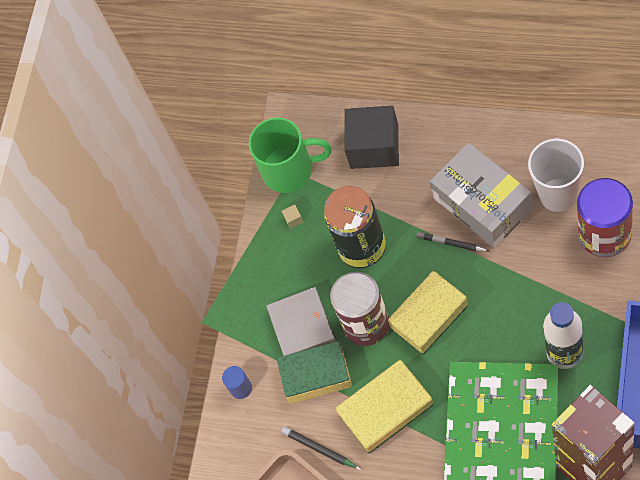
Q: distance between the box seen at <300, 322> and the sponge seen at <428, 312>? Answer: They're about 0.18 m apart.
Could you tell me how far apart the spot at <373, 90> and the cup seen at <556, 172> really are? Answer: My estimate is 0.87 m.
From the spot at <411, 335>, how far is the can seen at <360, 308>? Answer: I'd say 0.11 m.
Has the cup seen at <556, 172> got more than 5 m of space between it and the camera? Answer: No.
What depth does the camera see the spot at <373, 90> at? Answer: Somewhere near 3.07 m.
